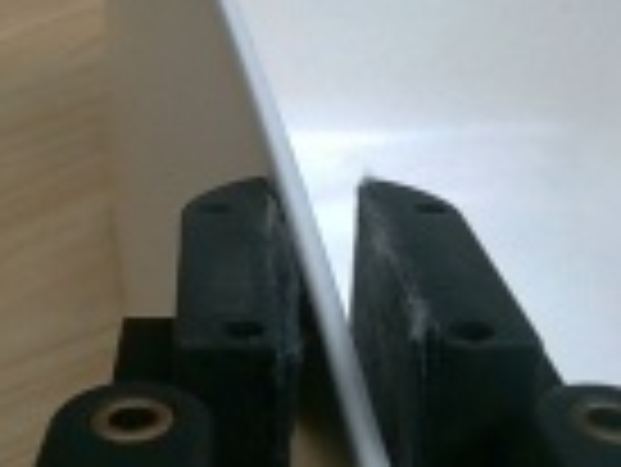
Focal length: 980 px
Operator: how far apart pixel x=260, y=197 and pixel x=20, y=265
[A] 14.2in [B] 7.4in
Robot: [B] 7.4in
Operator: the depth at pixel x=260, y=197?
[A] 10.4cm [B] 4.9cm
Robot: [A] 10.4cm
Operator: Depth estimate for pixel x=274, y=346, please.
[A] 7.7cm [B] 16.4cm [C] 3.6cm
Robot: [A] 7.7cm
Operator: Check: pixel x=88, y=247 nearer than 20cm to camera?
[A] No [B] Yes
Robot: [A] No
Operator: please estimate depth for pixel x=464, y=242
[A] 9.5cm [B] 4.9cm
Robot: [A] 9.5cm
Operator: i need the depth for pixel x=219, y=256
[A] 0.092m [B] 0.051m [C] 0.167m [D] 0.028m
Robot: [A] 0.092m
